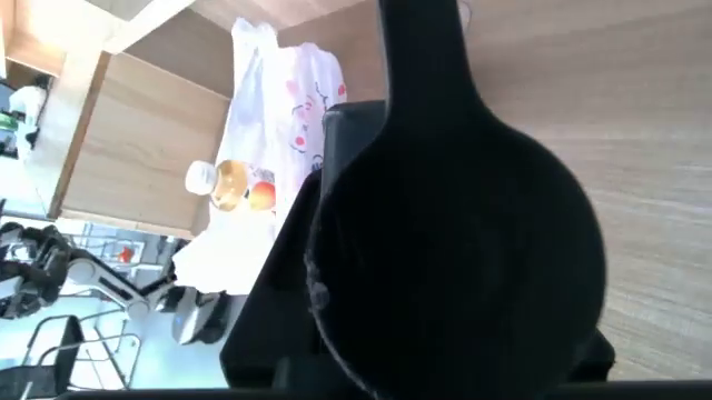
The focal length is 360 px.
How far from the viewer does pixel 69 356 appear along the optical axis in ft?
8.070

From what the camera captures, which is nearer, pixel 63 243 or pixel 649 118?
pixel 649 118

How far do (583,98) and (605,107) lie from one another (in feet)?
0.072

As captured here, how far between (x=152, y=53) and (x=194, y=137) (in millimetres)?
185

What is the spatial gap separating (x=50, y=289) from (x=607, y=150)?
171.5 cm

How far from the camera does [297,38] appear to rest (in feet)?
2.333

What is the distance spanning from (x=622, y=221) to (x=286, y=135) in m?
0.360

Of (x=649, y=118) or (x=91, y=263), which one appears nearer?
(x=649, y=118)

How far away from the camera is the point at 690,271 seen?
254 mm

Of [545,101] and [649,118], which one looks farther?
[545,101]

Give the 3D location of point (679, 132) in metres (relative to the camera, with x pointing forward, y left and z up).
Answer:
(0.279, -0.250, 0.050)

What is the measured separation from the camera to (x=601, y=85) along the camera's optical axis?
0.327 metres

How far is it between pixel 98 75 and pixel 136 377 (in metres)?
2.582

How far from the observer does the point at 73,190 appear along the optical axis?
0.689 m

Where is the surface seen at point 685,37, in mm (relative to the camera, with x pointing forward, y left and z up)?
(294, -268, 130)

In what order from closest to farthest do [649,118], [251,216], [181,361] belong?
1. [649,118]
2. [251,216]
3. [181,361]

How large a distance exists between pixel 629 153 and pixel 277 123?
1.201 ft

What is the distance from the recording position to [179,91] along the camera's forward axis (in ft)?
2.571

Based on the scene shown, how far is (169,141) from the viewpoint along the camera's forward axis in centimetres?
79.0

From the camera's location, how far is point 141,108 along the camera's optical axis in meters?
0.744

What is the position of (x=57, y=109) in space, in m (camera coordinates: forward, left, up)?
(0.818, 0.679, 0.201)

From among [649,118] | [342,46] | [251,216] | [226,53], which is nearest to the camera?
[649,118]

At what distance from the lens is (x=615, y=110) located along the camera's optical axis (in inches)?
12.33
